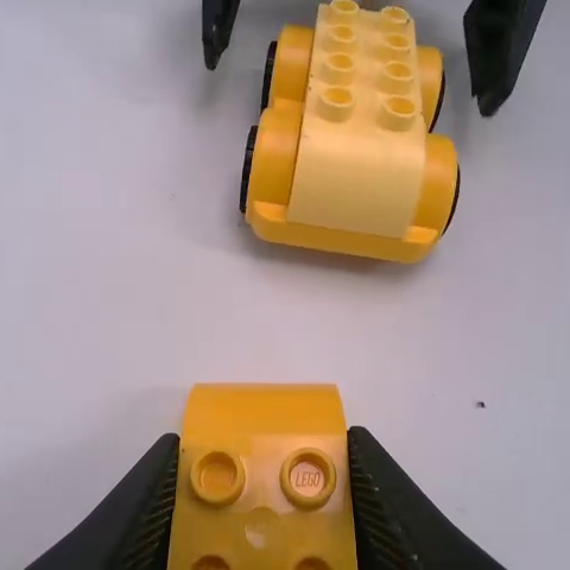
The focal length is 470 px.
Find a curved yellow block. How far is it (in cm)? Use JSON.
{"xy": [264, 501], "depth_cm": 7.9}
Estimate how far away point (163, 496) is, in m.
0.074
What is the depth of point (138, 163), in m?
0.158
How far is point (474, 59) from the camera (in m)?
0.174
